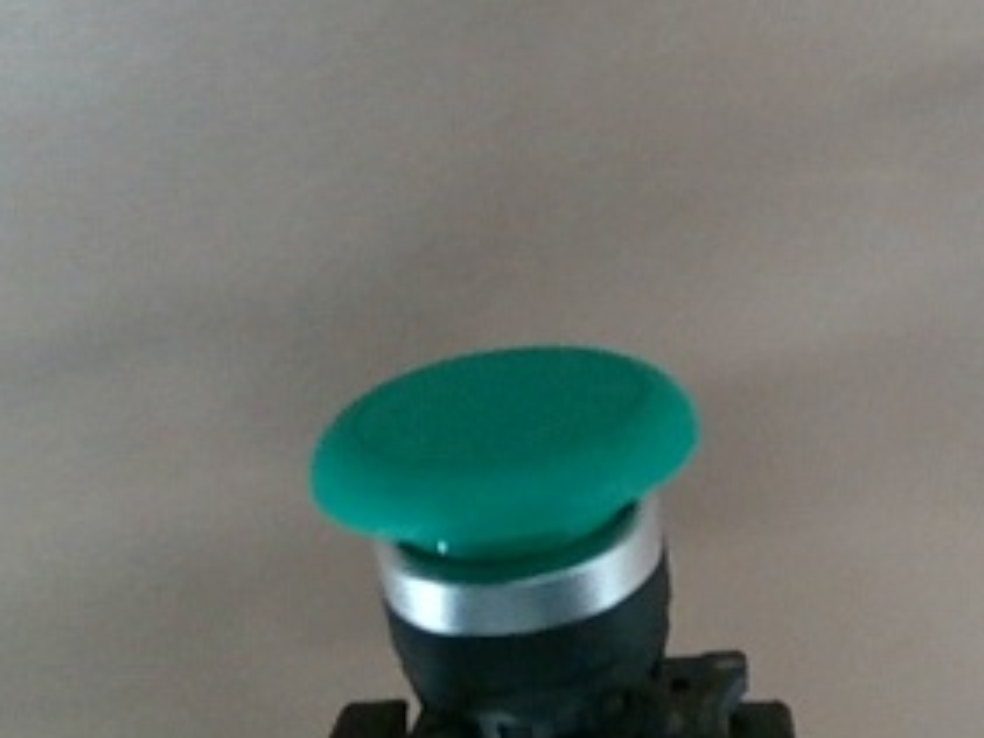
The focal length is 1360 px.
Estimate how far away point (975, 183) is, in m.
0.215
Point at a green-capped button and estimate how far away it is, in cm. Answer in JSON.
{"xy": [492, 456], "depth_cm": 13.3}
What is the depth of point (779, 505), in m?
0.242
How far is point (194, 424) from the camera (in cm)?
24.7
